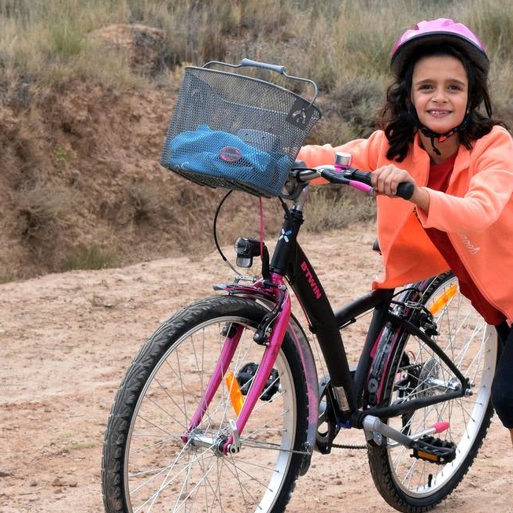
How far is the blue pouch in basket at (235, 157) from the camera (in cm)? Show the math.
Opposite edges: (165, 144), (287, 179)
Real size: about 36.6 cm
Apparent size = sqrt((287 - 165)^2 + (179 - 144)^2) = 127 px
Focal length: about 2320 px
Distance = focal length * real size / apparent size = 2320 * 36.6 / 127 = 668.6 cm
